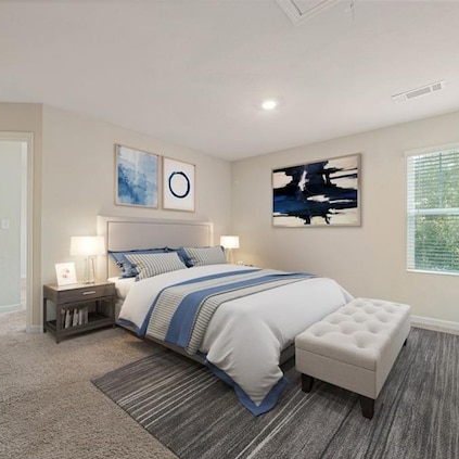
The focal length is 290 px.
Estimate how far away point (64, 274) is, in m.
3.150
